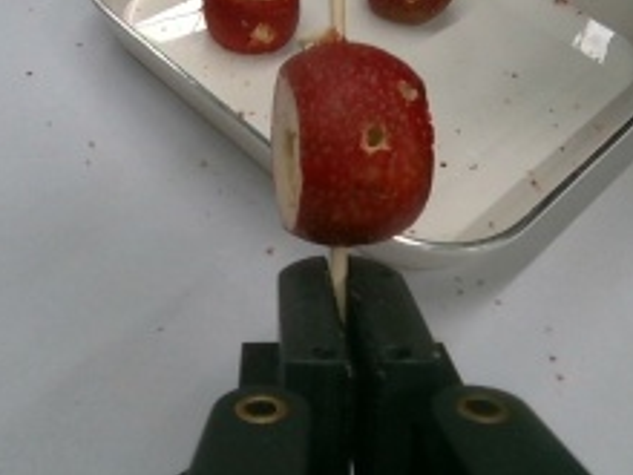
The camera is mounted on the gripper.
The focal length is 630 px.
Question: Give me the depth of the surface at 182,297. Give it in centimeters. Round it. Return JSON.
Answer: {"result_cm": 14}

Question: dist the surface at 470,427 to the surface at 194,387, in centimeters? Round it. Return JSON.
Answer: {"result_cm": 8}

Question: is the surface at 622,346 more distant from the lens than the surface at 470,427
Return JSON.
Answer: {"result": true}

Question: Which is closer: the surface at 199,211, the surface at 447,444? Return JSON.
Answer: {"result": "surface at 447,444"}

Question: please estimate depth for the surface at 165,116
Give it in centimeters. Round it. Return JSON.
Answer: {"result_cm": 18}

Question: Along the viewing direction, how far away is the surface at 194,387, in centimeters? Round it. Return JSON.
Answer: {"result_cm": 13}

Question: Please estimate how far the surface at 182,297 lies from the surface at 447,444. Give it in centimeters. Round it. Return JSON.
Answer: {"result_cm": 9}

